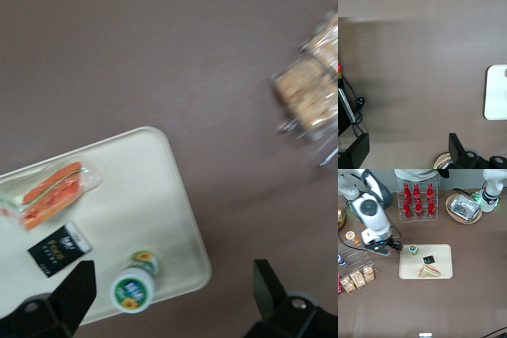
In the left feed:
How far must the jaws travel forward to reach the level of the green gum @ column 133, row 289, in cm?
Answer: 18.0 centimetres.
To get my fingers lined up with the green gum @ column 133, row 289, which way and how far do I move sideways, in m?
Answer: Left by 0.070 metres.
